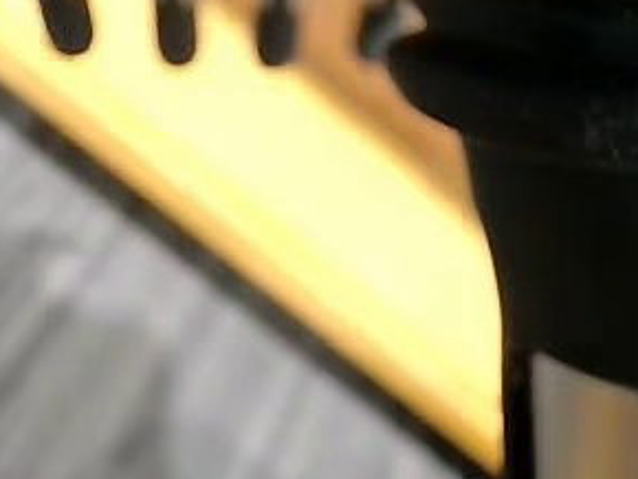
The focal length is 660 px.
Input: What's the camera's distance to the surface at 146,370 (centimeters)? Number only.
Output: 57.3
Input: What's the distance to the surface at 276,196 from the camera position (centimeters)? Number only.
Output: 47.5
Input: Is the surface at 324,407 less than 100cm out from the lens? Return a boolean.
Output: True
